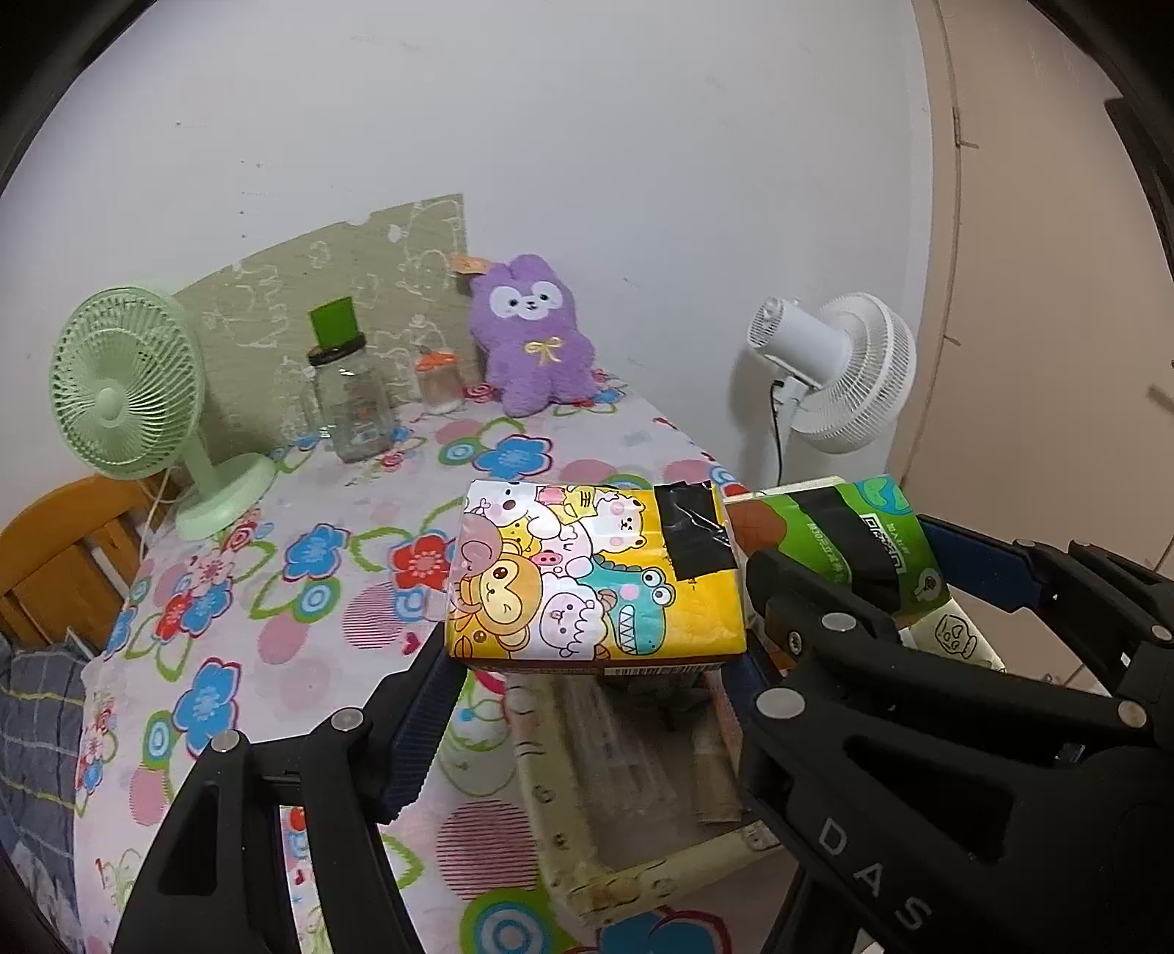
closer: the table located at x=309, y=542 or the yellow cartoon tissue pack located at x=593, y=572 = The yellow cartoon tissue pack
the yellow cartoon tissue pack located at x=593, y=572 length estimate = 7.3 cm
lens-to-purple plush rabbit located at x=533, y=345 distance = 49.7 cm
